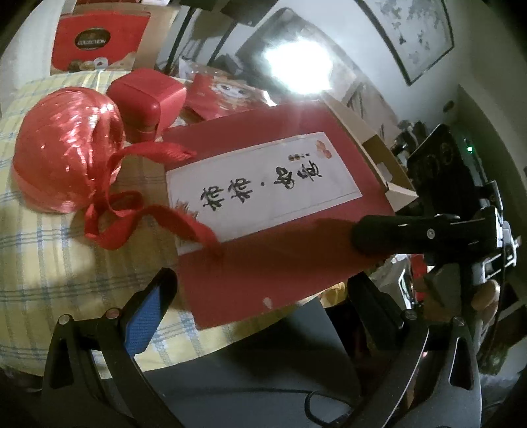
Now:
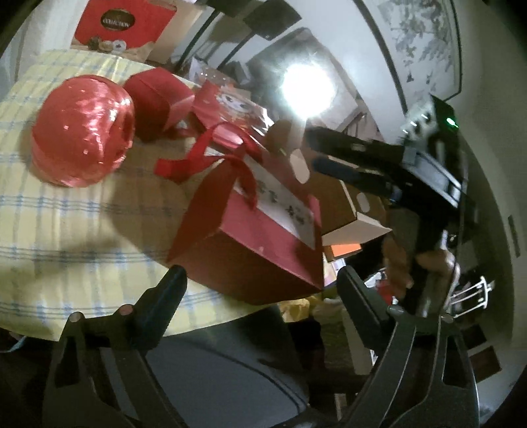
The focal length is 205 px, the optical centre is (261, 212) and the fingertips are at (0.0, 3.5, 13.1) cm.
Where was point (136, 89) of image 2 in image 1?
[120, 93]
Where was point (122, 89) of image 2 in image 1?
[103, 95]
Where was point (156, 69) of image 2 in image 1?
[140, 70]
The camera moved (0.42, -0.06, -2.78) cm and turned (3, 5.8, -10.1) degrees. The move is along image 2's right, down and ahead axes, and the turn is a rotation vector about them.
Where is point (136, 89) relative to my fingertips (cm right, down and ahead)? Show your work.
Match in image 1: (120, 93)
Lens distortion: large, but it has little effect on this depth
Corrected for the turn = (120, 93) rotated by (-3, -5.8, 10.1) degrees = (117, 74)
Parallax in x = 117 - 136 = -19 px
Pixels from centre = 117 - 261 = -144 px
Depth = (focal length · move right - pixels from centre · move ahead) / parallax = (205 · 0.42 - (-144) · (-2.78)) / (-19) = (86.1 - 400.32) / (-19) = -314.22 / (-19) = 16.5 cm
Right of the camera ≈ -14.1 cm
Down from the camera ≈ -13.8 cm
From the fingertips = (right, down, depth) - fingertips = (-14.1, -13.8, 16.5) - (0.0, 3.5, 13.1) = (-14.1, -17.3, 3.4) cm
Would closing now pinch that exact spot? no
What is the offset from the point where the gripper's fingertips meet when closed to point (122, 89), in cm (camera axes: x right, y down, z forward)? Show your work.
Match in image 1: (103, 95)
Lens distortion: too large to triangulate
Depth by eye ≈ 11.6 cm
Right of the camera ≈ -11.6 cm
Down from the camera ≈ -10.3 cm
From the fingertips = (right, down, depth) - fingertips = (-11.6, -10.3, 11.6) - (0.0, 3.5, 13.1) = (-11.6, -13.8, -1.5) cm
Would closing now pinch that exact spot? no
